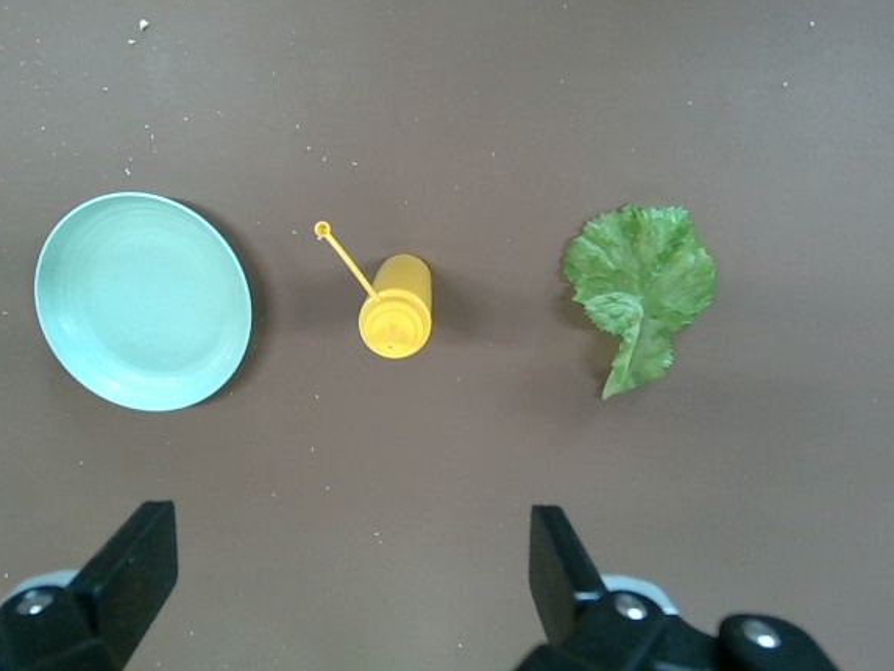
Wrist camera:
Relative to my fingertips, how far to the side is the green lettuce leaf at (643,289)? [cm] Right 22.1 centimeters
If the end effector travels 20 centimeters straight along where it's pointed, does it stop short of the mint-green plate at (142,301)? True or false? True
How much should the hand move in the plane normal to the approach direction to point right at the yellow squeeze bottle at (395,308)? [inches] Right 0.4 inches, then up 1.1 inches
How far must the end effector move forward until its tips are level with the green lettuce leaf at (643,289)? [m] 0.349 meters
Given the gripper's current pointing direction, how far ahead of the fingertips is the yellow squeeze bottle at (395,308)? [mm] 228 millimeters
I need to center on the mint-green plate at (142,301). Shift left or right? Left
